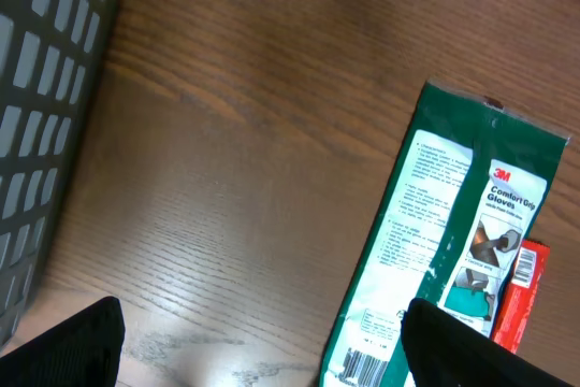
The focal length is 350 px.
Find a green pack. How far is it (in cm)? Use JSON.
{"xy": [474, 172], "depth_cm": 29.0}
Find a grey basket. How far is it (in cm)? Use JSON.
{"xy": [8, 53], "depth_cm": 15.2}
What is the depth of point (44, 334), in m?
0.07
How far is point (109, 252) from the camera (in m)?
0.30
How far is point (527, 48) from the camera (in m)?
0.30
